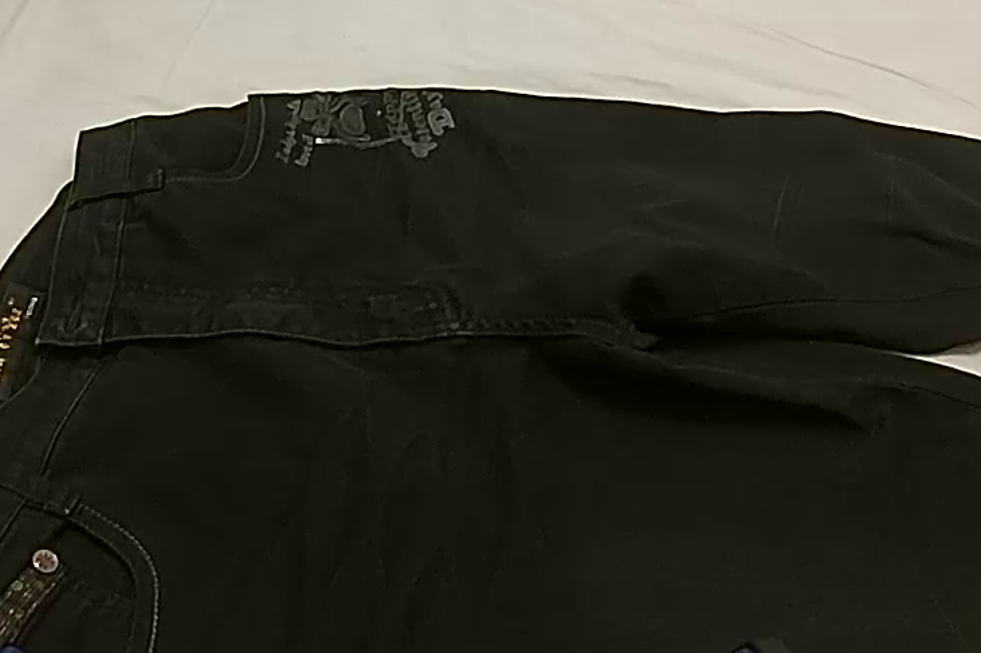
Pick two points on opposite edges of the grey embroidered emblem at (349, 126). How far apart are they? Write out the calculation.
Physical span ≈ 11.3 cm
Edge pixels: (283, 132), (455, 118)
Span in the image = √((455 - 283)² + (132 - 118)²) = 173 px
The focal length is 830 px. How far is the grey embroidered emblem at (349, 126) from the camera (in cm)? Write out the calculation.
Distance from the camera = focal length · physical span / span in the image = 830 · 11.3 / 173 = 54.2 cm
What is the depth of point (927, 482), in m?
0.334
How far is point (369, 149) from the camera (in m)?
0.501
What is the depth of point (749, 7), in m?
0.694
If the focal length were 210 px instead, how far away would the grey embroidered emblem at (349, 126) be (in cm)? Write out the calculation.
Distance from the camera = focal length · physical span / span in the image = 210 · 11.3 / 173 = 13.7 cm
